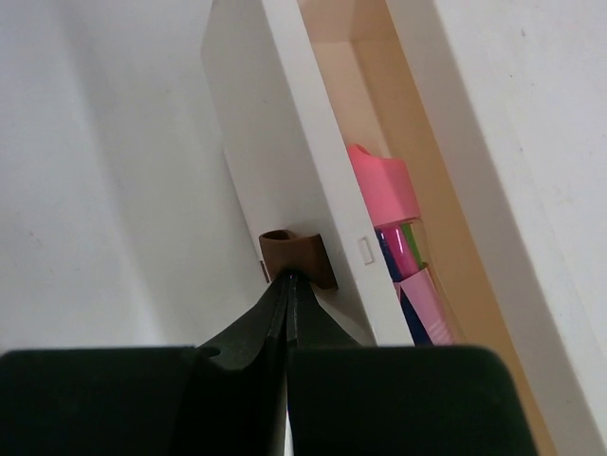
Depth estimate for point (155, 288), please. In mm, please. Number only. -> 304
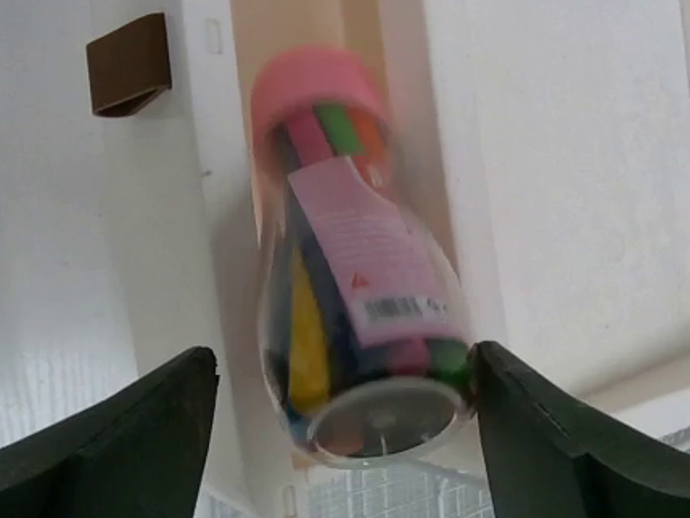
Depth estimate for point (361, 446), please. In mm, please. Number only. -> 133
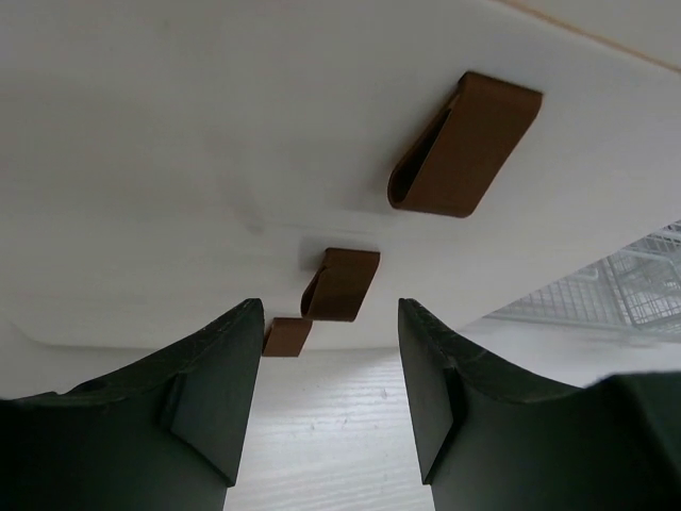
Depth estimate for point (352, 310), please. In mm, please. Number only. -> 164
